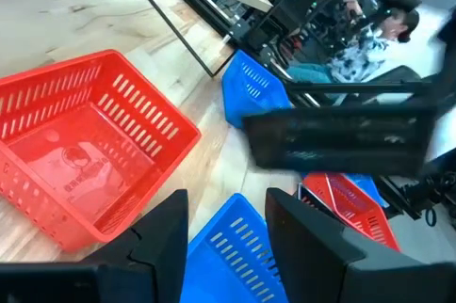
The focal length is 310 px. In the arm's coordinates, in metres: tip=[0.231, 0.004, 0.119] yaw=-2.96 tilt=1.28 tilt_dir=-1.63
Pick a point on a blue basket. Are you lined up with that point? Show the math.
Blue basket: pixel (232, 286)
Where the gripper would land if lowered straight down: below the image
Offset right in the image ≈ 0.132 m
Offset up in the image ≈ 0.053 m
Image right, in the arm's axes = (cos(yaw), sin(yaw)) = (cos(-2.96), sin(-2.96)) = (-0.984, -0.181)
Image up, in the arm's axes = (-sin(yaw), cos(yaw)) = (0.181, -0.984)
Move = offset right * image right + offset up * image up = 0.132 * (-0.984, -0.181) + 0.053 * (0.181, -0.984) = (-0.120, -0.076) m
New position = tip + move = (0.231, 0.004) + (-0.120, -0.076) = (0.111, -0.072) m
Length of the move = sqrt((-0.120)^2 + (-0.076)^2) = 0.142 m
Lined up (within 0.02 m)? 0.142 >= 0.02, so no
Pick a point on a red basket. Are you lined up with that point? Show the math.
Red basket: pixel (79, 138)
Where the gripper would land if lowered straight down: below the image
Offset right in the image ≈ -0.039 m
Offset up in the image ≈ 0.137 m
Image right, in the arm's axes = (cos(yaw), sin(yaw)) = (cos(-2.96), sin(-2.96)) = (-0.984, -0.181)
Image up, in the arm's axes = (-sin(yaw), cos(yaw)) = (0.181, -0.984)
Move = offset right * image right + offset up * image up = -0.039 * (-0.984, -0.181) + 0.137 * (0.181, -0.984) = (0.063, -0.128) m
New position = tip + move = (0.231, 0.004) + (0.063, -0.128) = (0.294, -0.124) m
Length of the move = sqrt(0.063^2 + (-0.128)^2) = 0.143 m
Lined up (within 0.02 m)? 0.143 >= 0.02, so no
